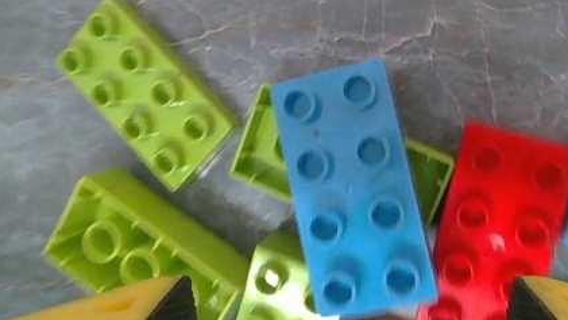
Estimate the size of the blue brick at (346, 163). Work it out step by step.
Real size ≈ 6.4 cm
Opposite edges: (326, 71), (380, 313)
Size in pixels = √((380 − 326)² + (313 − 71)²) = 248 px
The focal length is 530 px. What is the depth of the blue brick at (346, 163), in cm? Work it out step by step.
Distance = focal length × real size / size in pixels = 530 × 6.4 / 248 = 13.7 cm
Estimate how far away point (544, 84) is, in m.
0.159
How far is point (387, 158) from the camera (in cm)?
13.2
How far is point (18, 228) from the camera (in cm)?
20.4
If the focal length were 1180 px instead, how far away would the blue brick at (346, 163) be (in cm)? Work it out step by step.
Distance = focal length × real size / size in pixels = 1180 × 6.4 / 248 = 30.5 cm
